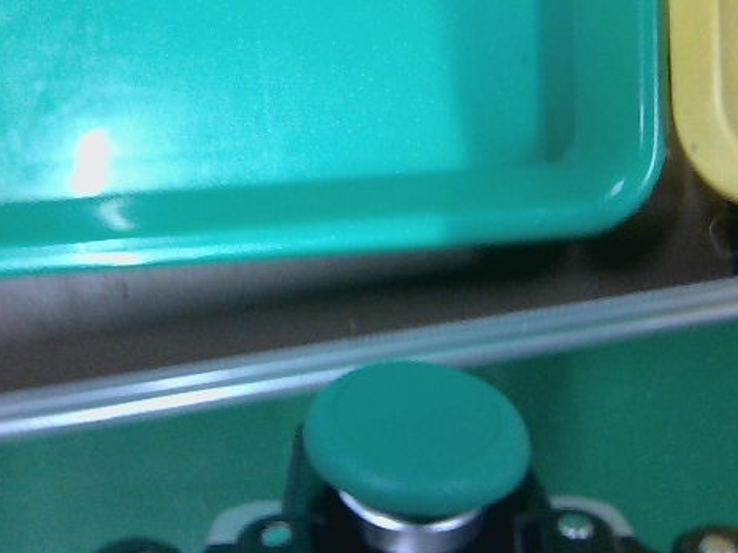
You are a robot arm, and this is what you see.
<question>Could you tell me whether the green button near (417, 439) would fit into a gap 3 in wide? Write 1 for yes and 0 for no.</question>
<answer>1</answer>
